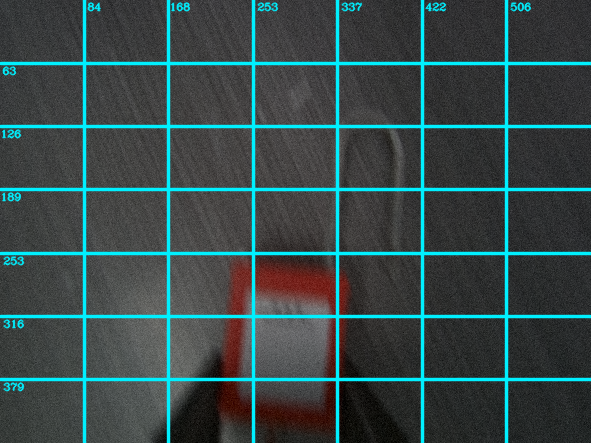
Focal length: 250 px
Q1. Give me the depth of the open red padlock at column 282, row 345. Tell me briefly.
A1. Approximately 7.9 centimetres.

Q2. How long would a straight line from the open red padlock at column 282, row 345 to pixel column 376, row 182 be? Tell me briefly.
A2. 6.9 centimetres

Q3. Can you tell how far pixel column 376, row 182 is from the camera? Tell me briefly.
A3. It's about 10.4 centimetres away.

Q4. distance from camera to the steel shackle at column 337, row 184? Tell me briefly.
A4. Estimated at 10.2 centimetres.

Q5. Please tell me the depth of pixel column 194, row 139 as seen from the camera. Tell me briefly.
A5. The camera is 10.2 centimetres from pixel column 194, row 139.

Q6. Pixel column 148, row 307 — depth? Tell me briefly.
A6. Estimated at 9.8 centimetres.

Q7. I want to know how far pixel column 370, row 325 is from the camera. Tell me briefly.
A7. Roughly 10.0 centimetres from the viewpoint.

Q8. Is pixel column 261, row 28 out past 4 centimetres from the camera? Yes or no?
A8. yes

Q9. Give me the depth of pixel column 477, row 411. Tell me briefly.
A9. Close to 10.0 centimetres.

